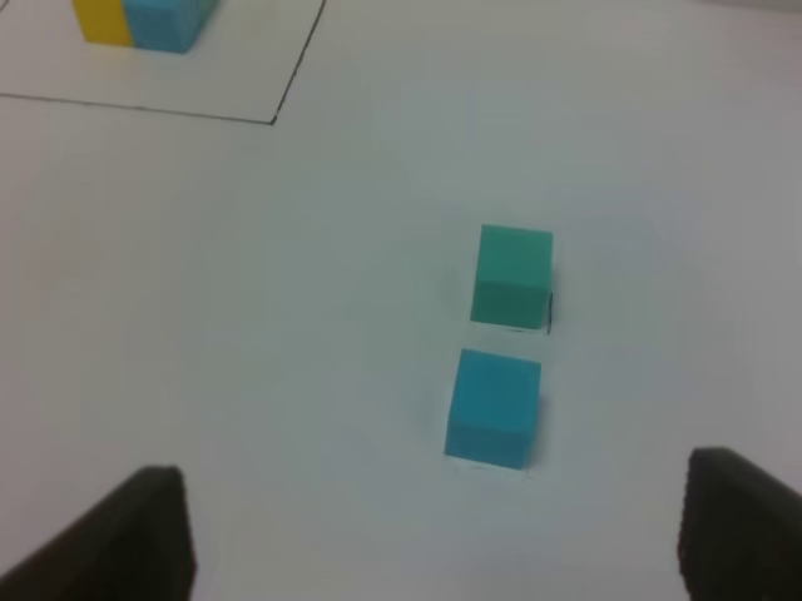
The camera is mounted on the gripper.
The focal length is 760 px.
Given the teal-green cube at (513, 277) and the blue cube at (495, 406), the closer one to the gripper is the blue cube.
